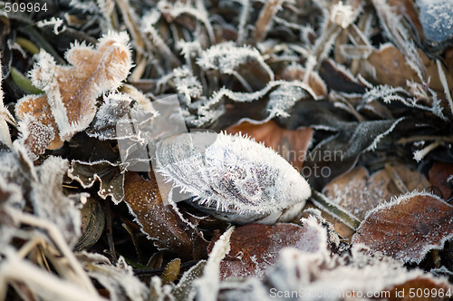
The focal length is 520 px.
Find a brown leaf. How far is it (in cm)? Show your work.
Position in the image: (75, 86)
Edge pixels: (30, 146), (126, 38)
Size in pixels = √((126 - 30)² + (146 - 38)²) = 144 px
Actual size ≈ 6.9 cm
Depth = focal length × actual size / size in pixels = 520 × 6.9 / 144 = 24.9 cm
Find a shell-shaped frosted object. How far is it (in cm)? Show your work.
Position in the image: (232, 176)
Edge pixels: (156, 150), (304, 201)
Size in pixels = √((304 - 156)² + (201 - 150)²) = 157 px
Actual size ≈ 7.3 cm
Depth = focal length × actual size / size in pixels = 520 × 7.3 / 157 = 24.2 cm
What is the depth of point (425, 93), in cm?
27.5
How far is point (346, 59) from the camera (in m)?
0.308
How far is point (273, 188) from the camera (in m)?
0.244
